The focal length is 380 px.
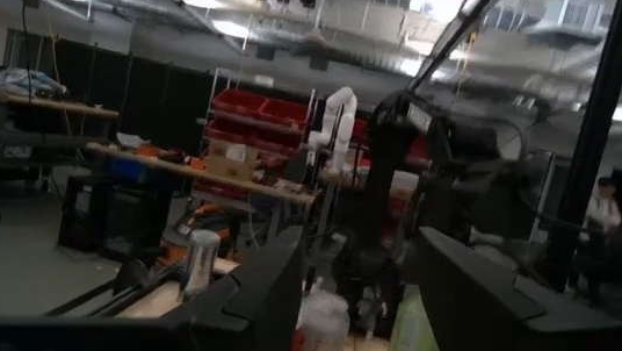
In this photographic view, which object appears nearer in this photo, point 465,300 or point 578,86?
point 465,300

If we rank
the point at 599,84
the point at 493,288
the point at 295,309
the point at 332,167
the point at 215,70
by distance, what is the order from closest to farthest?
the point at 493,288 < the point at 295,309 < the point at 599,84 < the point at 332,167 < the point at 215,70

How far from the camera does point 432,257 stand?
0.090 metres

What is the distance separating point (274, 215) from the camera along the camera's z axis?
10.858 ft

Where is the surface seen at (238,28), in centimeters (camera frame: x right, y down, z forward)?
(-88.4, -179.8, 465.3)

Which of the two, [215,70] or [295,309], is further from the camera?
[215,70]

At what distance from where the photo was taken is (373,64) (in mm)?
4520

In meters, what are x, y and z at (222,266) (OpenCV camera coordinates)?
(-0.208, 0.214, 0.891)

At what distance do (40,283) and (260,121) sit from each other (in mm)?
2534

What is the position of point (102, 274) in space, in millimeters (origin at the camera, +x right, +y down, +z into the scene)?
(-1418, 677, 2603)

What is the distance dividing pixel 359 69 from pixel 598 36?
238.1 centimetres

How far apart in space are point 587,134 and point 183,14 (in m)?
4.933

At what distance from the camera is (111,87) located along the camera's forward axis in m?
4.528

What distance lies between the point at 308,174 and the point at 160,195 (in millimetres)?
1214

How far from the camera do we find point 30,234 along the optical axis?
3.000 m

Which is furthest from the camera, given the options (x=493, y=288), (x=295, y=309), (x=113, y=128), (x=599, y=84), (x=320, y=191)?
(x=113, y=128)

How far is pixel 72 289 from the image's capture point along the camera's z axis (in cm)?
231.5

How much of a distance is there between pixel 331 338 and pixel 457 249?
353mm

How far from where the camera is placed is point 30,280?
7.611ft

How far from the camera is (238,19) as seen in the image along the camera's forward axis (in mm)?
4529

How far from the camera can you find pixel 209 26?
15.355ft

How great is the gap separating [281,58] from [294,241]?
477.1 centimetres

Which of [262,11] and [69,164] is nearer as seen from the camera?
[69,164]
